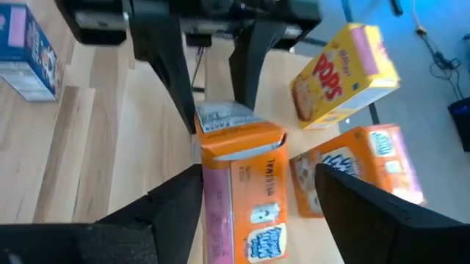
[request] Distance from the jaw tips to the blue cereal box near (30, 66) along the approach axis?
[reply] About 20.3 cm, forward only.
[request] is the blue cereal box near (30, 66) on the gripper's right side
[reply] Nope.
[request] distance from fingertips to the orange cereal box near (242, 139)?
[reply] That's about 2.0 cm.
